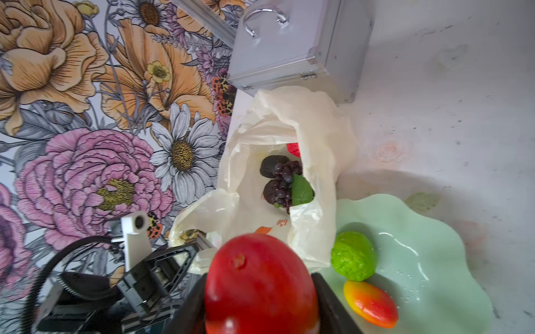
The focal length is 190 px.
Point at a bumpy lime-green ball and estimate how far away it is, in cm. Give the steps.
Location: (354, 258)
Endpoints: (348, 278), (360, 233)
Size in the image = sqrt((360 - 348)^2 + (278 - 233)^2) = 47 px
Real size: about 7.2 cm
Distance = focal length * real size / size in the image = 190 * 7.2 / 47 = 29.1 cm
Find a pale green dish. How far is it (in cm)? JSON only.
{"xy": [443, 303], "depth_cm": 24.3}
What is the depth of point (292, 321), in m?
0.064
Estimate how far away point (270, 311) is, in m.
0.063
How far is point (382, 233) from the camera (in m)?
0.319
